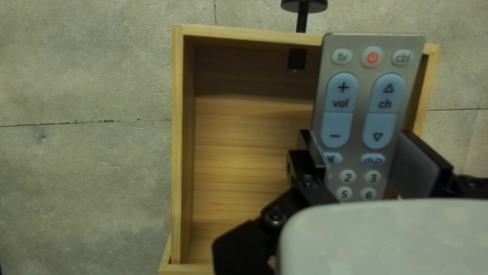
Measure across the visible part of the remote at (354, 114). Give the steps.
Physical span ≈ 4.8 cm
Edge pixels: (313, 109), (403, 121)
Apparent span = √((403 - 313)² + (121 - 109)²) = 91 px
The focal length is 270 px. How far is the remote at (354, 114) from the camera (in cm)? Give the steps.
Distance = focal length × physical span / apparent span = 270 × 4.8 / 91 = 14.2 cm
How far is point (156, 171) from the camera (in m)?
0.330
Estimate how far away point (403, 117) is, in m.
0.143
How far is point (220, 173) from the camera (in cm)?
23.6
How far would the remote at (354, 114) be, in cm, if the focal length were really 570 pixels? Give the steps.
Distance = focal length × physical span / apparent span = 570 × 4.8 / 91 = 30.1 cm
